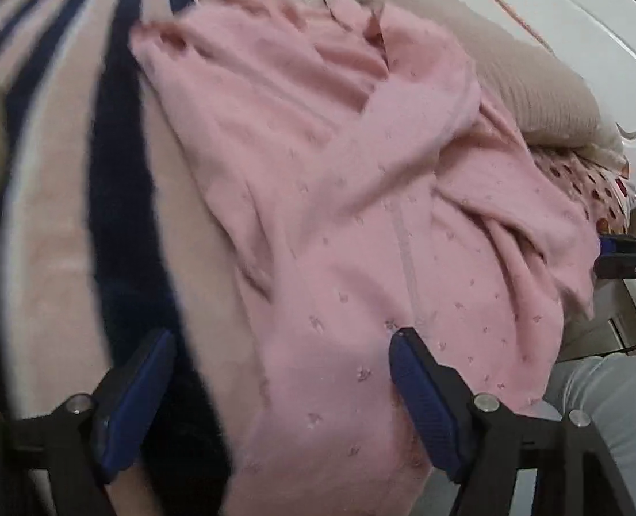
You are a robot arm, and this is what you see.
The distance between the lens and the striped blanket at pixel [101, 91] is 179 millimeters.
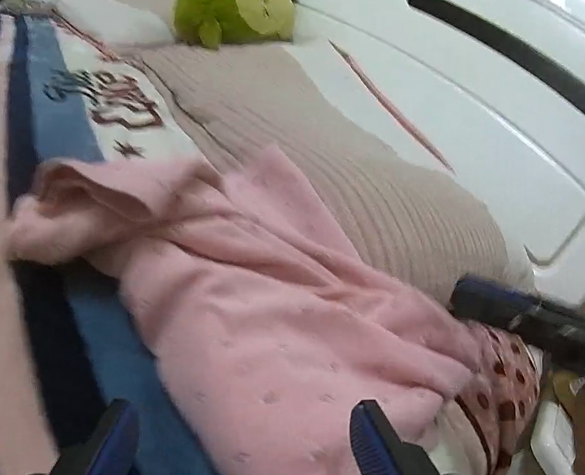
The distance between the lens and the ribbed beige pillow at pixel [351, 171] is 363 millimeters.
